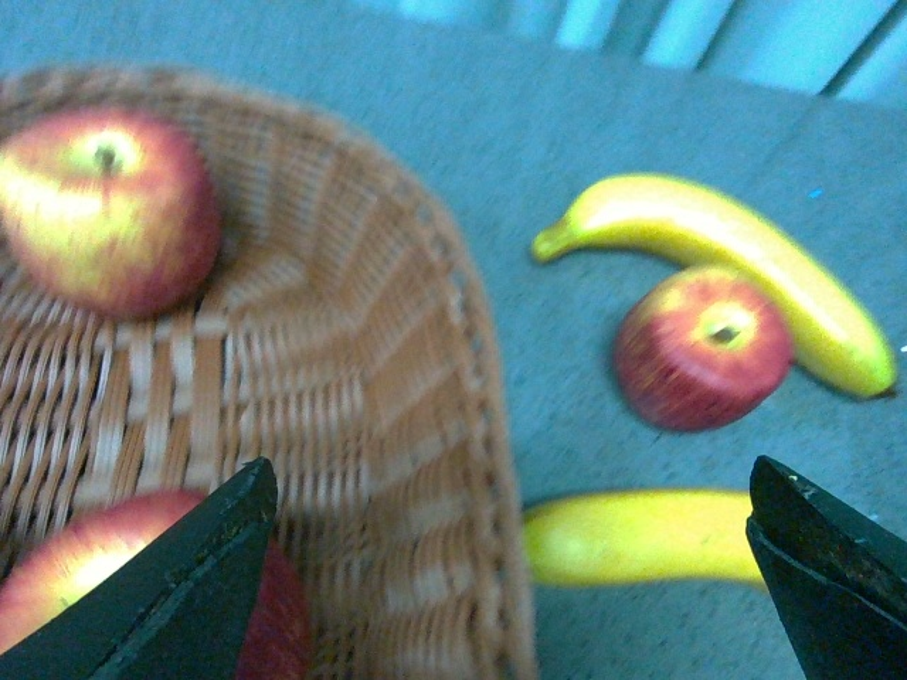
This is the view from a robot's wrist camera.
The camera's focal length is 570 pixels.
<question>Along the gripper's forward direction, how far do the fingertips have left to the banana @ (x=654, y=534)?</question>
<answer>7 cm</answer>
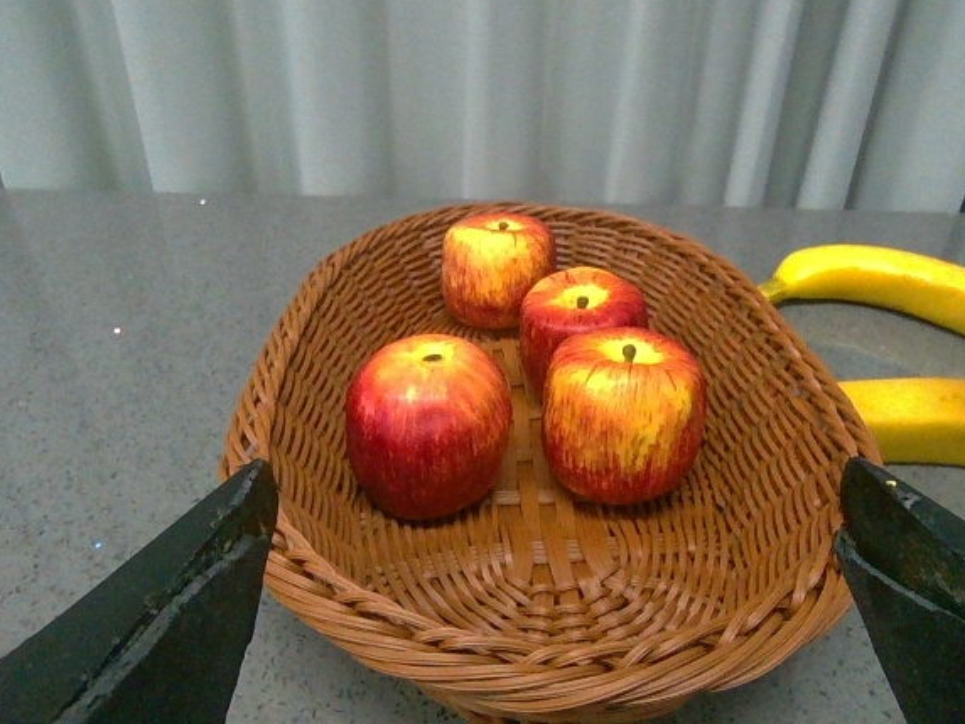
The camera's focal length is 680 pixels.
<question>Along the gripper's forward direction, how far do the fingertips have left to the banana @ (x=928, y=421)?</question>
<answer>18 cm</answer>
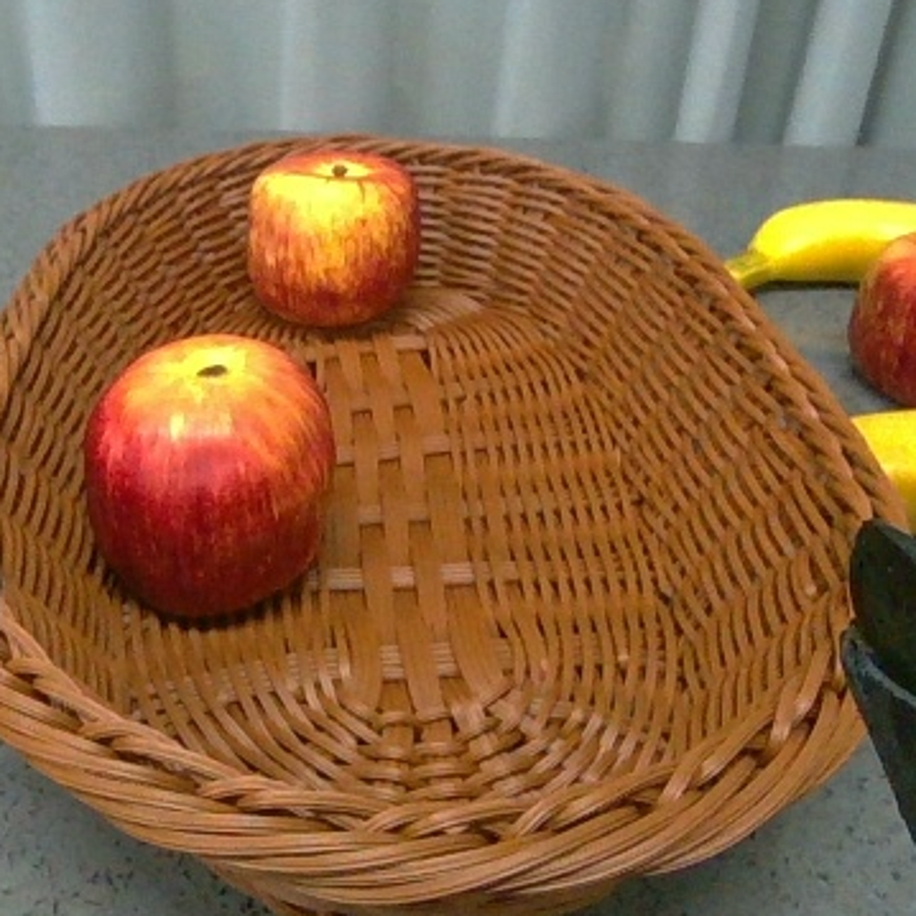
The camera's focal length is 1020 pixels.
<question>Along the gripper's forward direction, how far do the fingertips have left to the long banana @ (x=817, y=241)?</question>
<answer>36 cm</answer>
